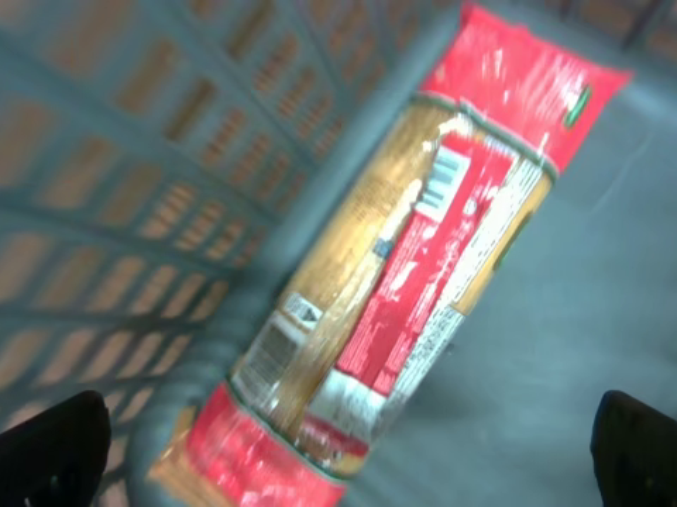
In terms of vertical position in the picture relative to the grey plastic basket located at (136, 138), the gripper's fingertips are further down.
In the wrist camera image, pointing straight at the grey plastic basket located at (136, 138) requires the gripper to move up.
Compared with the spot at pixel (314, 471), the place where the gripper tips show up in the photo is higher.
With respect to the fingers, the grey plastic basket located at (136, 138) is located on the left.
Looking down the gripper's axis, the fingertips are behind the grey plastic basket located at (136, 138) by 8.2 cm.
